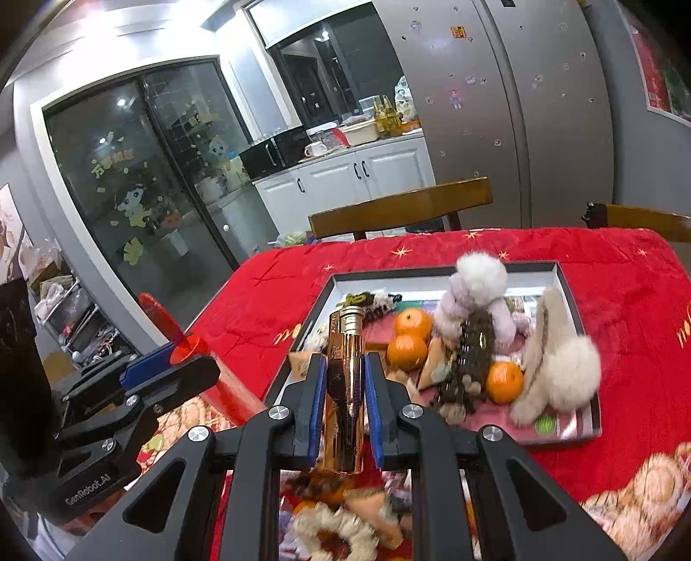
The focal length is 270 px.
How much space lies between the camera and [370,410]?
85 mm

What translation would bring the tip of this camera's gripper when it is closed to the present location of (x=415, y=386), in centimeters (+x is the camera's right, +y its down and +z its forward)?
(6.4, 5.0, 10.1)

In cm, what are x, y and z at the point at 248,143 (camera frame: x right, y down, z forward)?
(-83.6, -131.1, 194.7)

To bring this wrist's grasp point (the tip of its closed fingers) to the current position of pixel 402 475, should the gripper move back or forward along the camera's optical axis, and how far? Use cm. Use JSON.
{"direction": "forward", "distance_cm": 3.3}

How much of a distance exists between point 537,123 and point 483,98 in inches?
9.53

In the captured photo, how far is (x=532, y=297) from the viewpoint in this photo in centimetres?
26.0

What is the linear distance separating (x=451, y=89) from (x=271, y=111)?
63.21 inches

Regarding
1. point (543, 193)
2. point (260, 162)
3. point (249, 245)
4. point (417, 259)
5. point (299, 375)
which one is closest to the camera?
point (299, 375)

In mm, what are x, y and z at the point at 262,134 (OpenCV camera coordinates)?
(-710, -1376, 1929)

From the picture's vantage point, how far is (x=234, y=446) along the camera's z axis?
66mm

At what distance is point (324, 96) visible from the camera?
5.464 feet

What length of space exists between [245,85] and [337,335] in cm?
247.0

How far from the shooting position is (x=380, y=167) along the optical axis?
1.496 meters

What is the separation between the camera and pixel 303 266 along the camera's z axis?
20.43 inches

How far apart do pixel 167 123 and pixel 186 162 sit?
1.152 ft

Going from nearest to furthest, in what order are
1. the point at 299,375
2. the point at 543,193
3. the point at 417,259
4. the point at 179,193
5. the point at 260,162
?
1. the point at 299,375
2. the point at 417,259
3. the point at 543,193
4. the point at 179,193
5. the point at 260,162

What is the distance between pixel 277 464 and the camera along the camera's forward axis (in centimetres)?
6.4

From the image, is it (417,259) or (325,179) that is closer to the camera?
(417,259)

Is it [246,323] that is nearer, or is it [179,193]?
[246,323]

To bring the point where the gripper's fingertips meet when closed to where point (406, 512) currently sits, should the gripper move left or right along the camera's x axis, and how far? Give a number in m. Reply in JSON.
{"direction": "right", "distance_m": 0.041}

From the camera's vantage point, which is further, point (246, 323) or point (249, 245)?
point (249, 245)

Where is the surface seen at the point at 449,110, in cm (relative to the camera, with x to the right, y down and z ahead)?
(41.3, -72.3, 80.8)

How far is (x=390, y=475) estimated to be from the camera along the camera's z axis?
0.166m

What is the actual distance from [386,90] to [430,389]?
192.7cm

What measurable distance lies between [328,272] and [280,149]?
5.039ft

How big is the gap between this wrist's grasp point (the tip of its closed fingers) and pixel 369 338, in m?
0.187

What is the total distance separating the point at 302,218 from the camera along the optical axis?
6.421ft
